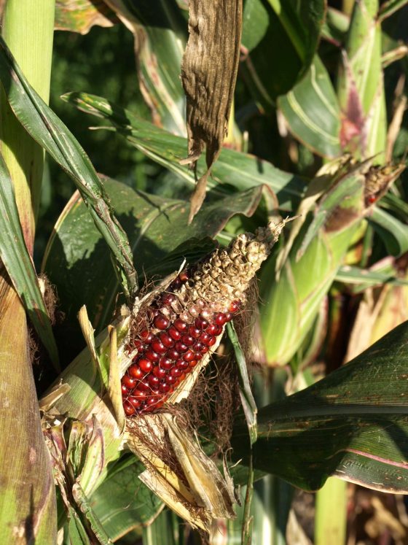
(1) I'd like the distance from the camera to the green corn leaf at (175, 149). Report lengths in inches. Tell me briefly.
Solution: Depth: 26 in.
